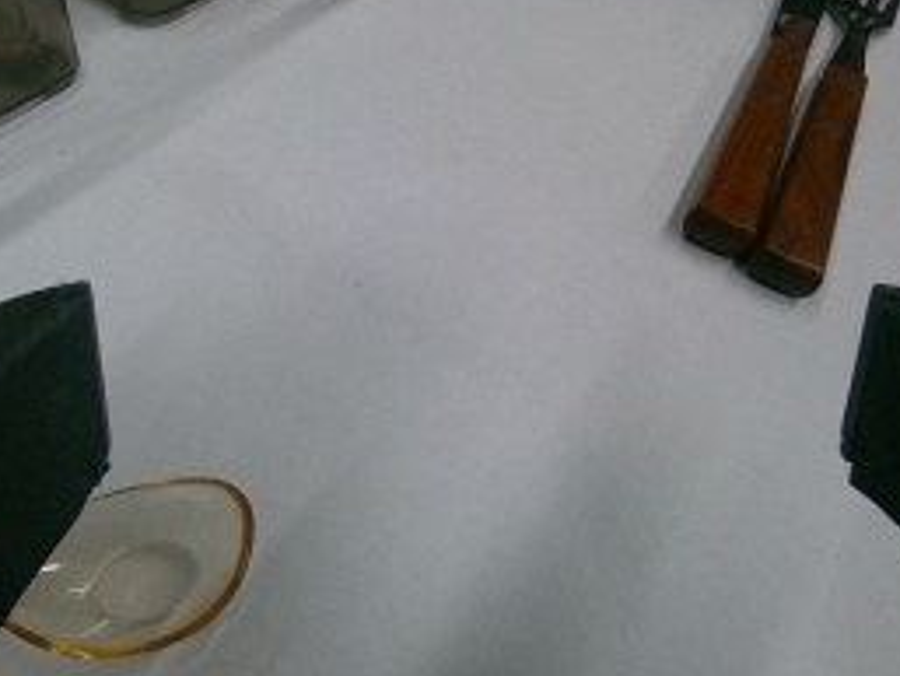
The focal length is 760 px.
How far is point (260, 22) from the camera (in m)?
0.23
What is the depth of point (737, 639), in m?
0.13
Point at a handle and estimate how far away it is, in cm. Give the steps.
Location: (723, 218)
Endpoints: (734, 122), (785, 146)
Size in pixels = sqrt((785 - 734)**2 + (146 - 122)**2) = 56 px
Real size ~ 1.4 cm
Depth = focal length * real size / size in pixels = 760 * 1.4 / 56 = 19.0 cm
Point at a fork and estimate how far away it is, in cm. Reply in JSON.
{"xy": [786, 260], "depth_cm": 17.3}
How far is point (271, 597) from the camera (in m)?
0.12
